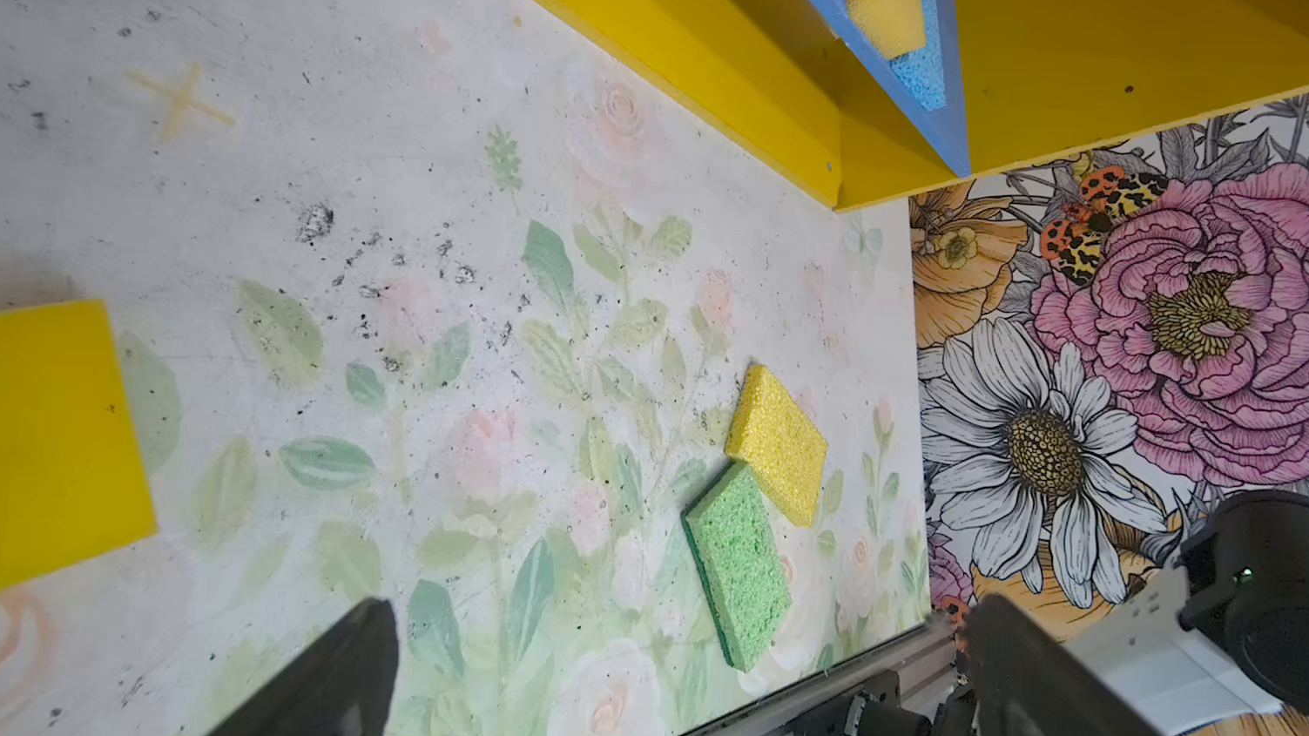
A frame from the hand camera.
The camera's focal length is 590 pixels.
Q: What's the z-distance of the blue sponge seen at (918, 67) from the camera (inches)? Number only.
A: 16.7
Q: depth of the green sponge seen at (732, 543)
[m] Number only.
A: 0.412
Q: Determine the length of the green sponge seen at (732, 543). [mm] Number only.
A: 123
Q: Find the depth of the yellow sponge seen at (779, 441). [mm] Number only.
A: 480
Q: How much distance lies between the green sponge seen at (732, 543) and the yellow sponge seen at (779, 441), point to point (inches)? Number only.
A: 3.8
